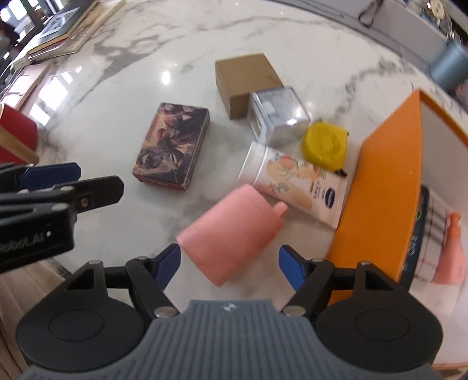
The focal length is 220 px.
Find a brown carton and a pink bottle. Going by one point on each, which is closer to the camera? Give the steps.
Brown carton: pixel (249, 82), depth ~ 20.0 cm
Pink bottle: pixel (234, 237), depth ~ 13.3 cm
Comparison: 13.3 < 20.0
Answer: pink bottle
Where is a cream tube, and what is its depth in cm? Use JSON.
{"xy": [292, 183], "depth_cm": 19.7}
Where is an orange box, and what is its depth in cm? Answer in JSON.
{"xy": [386, 187], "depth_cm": 14.2}
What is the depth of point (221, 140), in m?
0.234
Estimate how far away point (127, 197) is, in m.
0.220
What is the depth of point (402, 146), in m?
0.133
